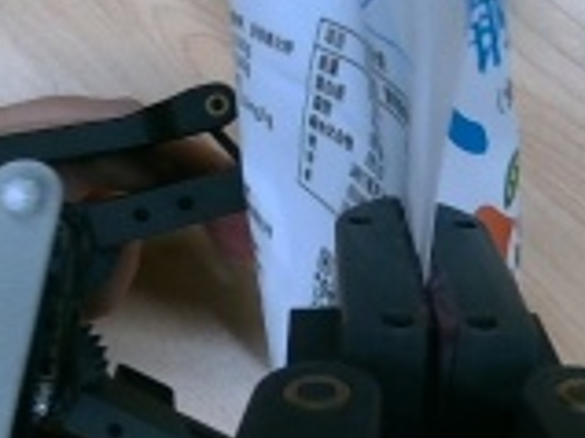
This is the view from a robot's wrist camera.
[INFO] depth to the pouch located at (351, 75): 5.4 inches
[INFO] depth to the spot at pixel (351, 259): 3.8 inches
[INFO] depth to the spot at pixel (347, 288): 3.5 inches
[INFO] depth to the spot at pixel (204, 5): 11.2 inches
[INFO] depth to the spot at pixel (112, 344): 11.6 inches
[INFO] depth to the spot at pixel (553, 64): 10.5 inches
